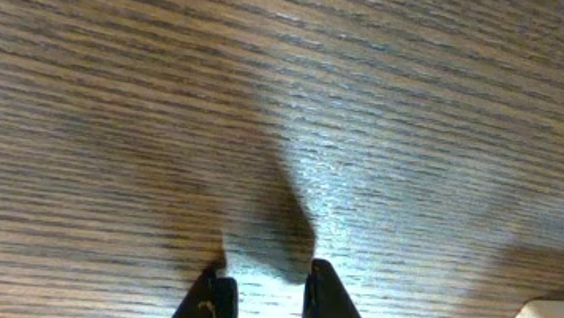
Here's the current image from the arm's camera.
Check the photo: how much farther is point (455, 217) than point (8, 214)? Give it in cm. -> 2.7
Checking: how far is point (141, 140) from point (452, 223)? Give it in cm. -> 6.5
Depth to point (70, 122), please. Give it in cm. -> 7.3
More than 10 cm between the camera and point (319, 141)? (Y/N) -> N
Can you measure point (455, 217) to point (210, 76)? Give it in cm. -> 6.0
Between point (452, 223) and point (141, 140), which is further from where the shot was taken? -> point (452, 223)
